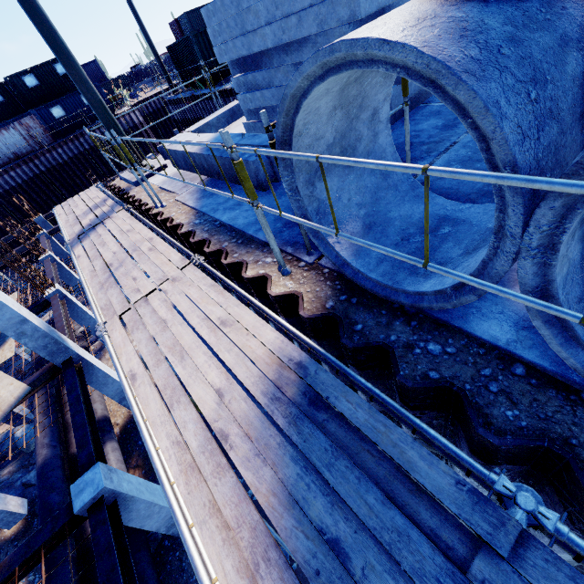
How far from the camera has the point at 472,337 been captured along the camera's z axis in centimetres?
199

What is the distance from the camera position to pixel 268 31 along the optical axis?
4969mm

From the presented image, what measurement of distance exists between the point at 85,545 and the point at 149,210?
8.75 meters

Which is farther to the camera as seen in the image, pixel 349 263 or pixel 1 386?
pixel 1 386

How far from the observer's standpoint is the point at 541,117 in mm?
1183

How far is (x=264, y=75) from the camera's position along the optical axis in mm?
5844

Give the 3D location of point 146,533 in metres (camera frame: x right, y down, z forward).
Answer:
(-4.14, 6.86, 8.30)

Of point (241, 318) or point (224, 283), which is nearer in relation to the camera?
point (241, 318)

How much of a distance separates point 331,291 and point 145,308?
2407mm

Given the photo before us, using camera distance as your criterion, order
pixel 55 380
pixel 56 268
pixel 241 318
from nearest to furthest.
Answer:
pixel 241 318 → pixel 55 380 → pixel 56 268

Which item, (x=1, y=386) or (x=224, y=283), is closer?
(x=224, y=283)

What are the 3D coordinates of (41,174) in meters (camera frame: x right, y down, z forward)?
(-21.47, -10.05, 25.03)

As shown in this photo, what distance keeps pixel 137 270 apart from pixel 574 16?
483 cm

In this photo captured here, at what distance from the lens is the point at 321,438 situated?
1.94 metres

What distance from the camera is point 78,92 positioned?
26.3m

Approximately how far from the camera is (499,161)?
116 centimetres

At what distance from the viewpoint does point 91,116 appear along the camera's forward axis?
90.1 ft

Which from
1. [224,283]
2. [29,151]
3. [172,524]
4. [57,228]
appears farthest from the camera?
[29,151]

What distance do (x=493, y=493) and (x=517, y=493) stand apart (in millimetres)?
112

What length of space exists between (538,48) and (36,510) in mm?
16645

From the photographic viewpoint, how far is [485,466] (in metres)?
1.67

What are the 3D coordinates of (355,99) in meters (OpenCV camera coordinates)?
(0.49, -1.50, 2.27)

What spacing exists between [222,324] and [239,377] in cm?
73
